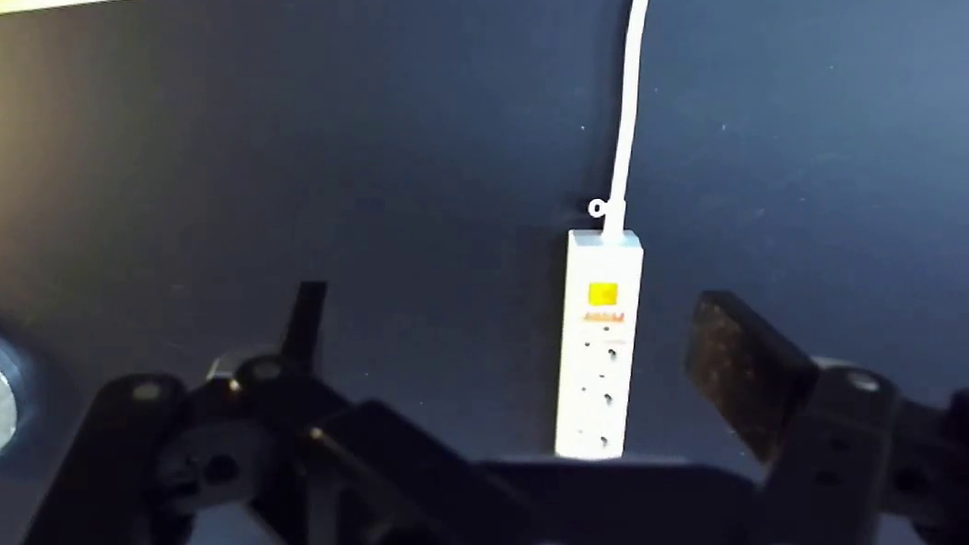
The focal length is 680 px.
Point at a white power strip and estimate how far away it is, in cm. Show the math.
Location: (601, 290)
Endpoints: (562, 341), (632, 347)
Apparent size = √((632 − 562)² + (347 − 341)²) = 70 px
True size ≈ 5.3 cm
Depth = focal length × true size / apparent size = 680 × 5.3 / 70 = 51.5 cm
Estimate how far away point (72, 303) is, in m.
0.63
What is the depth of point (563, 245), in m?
0.54
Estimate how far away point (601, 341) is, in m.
0.53
